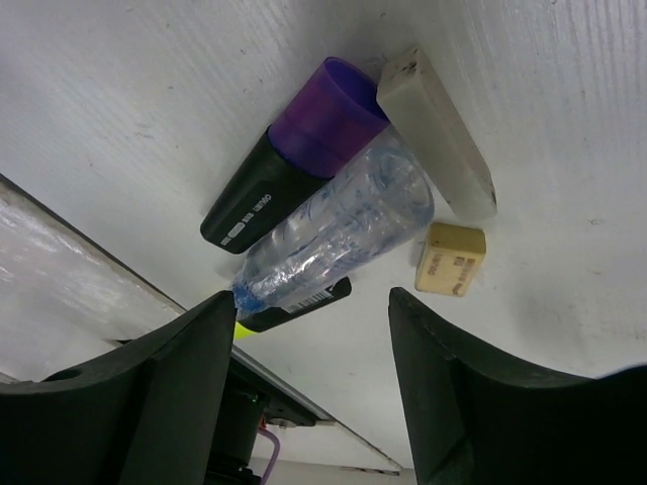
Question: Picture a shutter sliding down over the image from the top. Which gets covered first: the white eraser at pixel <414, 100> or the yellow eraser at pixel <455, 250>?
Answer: the white eraser

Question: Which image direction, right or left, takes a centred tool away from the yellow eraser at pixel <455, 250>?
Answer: left

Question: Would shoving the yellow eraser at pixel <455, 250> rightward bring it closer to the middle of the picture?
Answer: no

